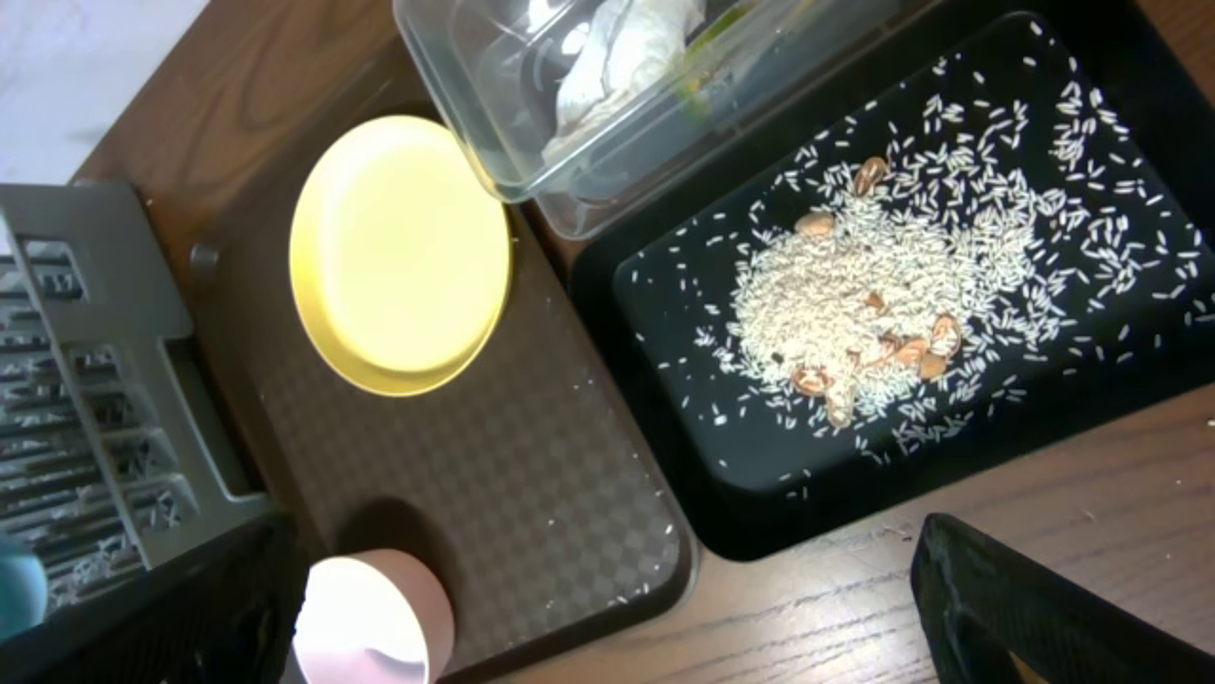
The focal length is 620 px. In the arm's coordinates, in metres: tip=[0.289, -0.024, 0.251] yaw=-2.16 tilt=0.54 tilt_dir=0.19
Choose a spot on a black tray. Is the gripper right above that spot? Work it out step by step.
Black tray: at (756, 512)
Going straight down, the gripper lands at: (792, 382)
Offset right in the image ≈ -0.018 m
Offset up in the image ≈ -0.074 m
Image right, in the arm's axes = (cos(yaw), sin(yaw)) = (cos(-2.16), sin(-2.16)) = (-0.556, -0.831)
Image up, in the arm's axes = (-sin(yaw), cos(yaw)) = (0.831, -0.556)
Move = offset right · image right + offset up · image up = -0.018 · (-0.556, -0.831) + (-0.074) · (0.831, -0.556) = (-0.051, 0.056) m
Goal = tip + move = (0.289, -0.024) + (-0.051, 0.056) = (0.238, 0.032) m
Length of the move = √((-0.051)² + 0.056²) = 0.076 m
Lined up (within 0.02 m)? 0.076 ≥ 0.02, so no
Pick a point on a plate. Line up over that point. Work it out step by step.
Plate: at (399, 225)
Going straight down, the gripper lands at: (792, 382)
Offset right in the image ≈ -0.262 m
Offset up in the image ≈ 0.097 m
Image right, in the arm's axes = (cos(yaw), sin(yaw)) = (cos(-2.16), sin(-2.16)) = (-0.556, -0.831)
Image up, in the arm's axes = (-sin(yaw), cos(yaw)) = (0.831, -0.556)
Move = offset right · image right + offset up · image up = -0.262 · (-0.556, -0.831) + 0.097 · (0.831, -0.556) = (0.226, 0.164) m
Goal = tip + move = (0.289, -0.024) + (0.226, 0.164) = (0.515, 0.140) m
Length of the move = √(0.226² + 0.164²) = 0.279 m
Lined up before moving (within 0.02 m)? 0.279 ≥ 0.02, so no
